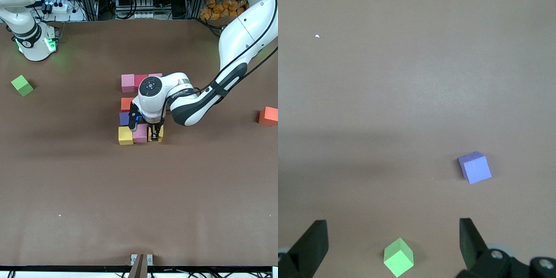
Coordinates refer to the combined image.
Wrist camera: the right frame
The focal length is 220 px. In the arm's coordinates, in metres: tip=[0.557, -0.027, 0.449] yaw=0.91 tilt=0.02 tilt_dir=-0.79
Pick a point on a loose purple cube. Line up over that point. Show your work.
Loose purple cube: at (474, 167)
Spot straight below the gripper: (403, 139)
Error right in the image ≈ 0.179 m
Error up in the image ≈ -0.065 m
Image right, in the arm's axes = (cos(yaw), sin(yaw)) = (cos(0.91), sin(0.91)) = (0.614, 0.790)
Image up, in the arm's axes = (-sin(yaw), cos(yaw)) = (-0.790, 0.614)
Move = error right * image right + error up * image up = 0.179 * (0.614, 0.790) + (-0.065) * (-0.790, 0.614) = (0.161, 0.102) m
Goal = tip + move = (0.557, -0.027) + (0.161, 0.102) = (0.718, 0.075) m
Length of the move = sqrt(0.161^2 + 0.102^2) = 0.191 m
Lined up to begin with (within 0.02 m)? 0.191 >= 0.02, so no
